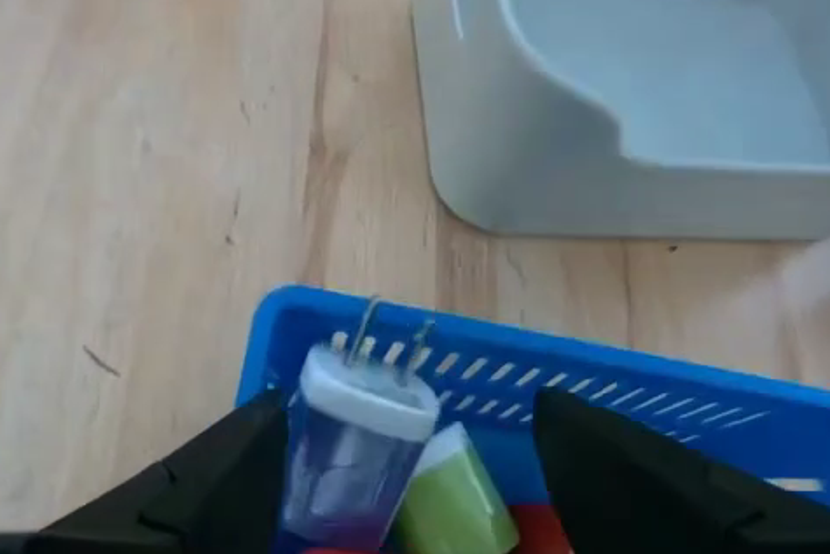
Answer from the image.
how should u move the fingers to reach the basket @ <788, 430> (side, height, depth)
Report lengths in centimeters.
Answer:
The basket @ <788, 430> is 10.4 centimeters to the right, 2.5 centimeters down and 3.2 centimeters forward.
